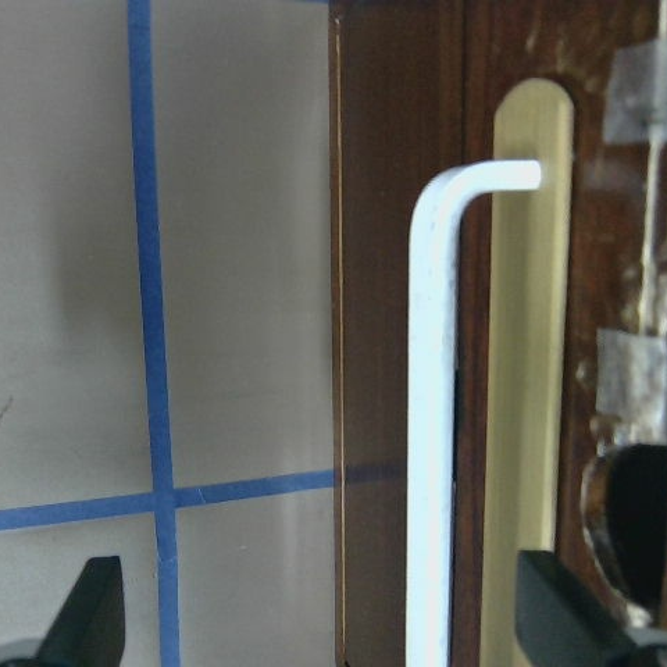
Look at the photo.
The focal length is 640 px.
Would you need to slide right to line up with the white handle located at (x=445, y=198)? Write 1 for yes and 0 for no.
1
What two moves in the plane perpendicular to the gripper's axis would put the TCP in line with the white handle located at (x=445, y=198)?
right: 32 mm; up: 91 mm
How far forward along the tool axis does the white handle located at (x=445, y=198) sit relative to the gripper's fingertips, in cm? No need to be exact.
1 centimetre
